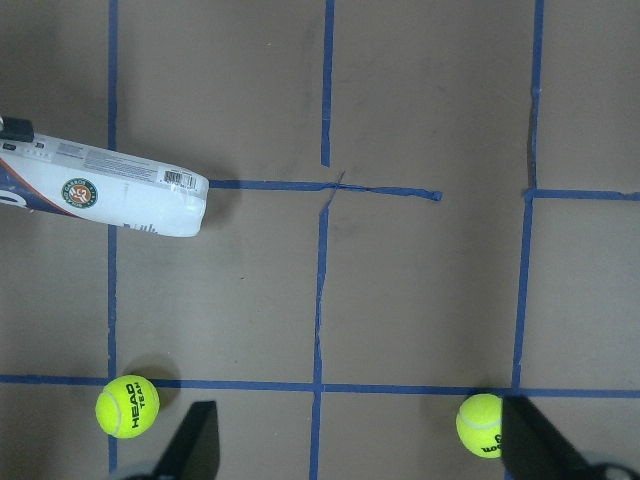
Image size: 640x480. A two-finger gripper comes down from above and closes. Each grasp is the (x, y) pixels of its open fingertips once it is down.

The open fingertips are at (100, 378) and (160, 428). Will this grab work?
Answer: Yes

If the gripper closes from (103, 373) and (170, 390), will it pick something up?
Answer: No

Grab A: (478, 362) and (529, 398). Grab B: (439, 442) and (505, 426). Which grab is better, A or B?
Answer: B

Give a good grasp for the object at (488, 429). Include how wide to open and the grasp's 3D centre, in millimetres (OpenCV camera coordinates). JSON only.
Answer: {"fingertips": [[449, 402], [501, 436]], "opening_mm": 75, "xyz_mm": [179, 206, 537]}

